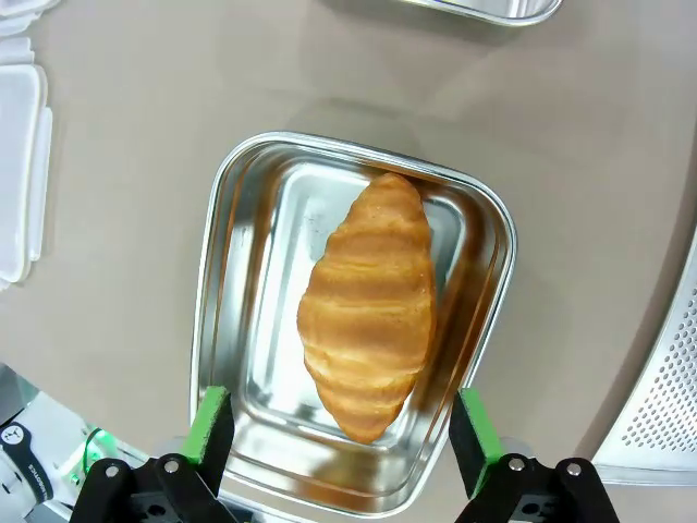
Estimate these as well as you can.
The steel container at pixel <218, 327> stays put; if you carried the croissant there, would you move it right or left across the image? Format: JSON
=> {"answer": "left"}
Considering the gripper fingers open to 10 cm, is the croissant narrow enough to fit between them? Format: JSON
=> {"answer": true}
